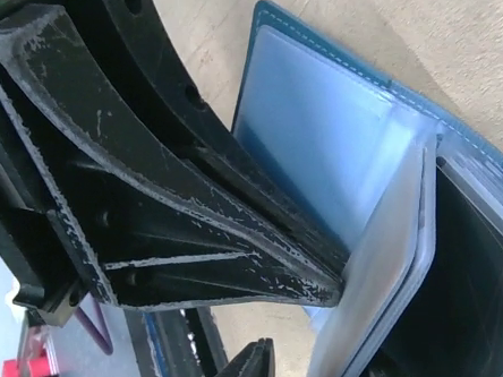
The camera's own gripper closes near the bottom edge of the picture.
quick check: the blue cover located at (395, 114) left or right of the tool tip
right
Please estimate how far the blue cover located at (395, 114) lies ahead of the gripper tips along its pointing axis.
about 5.0 centimetres
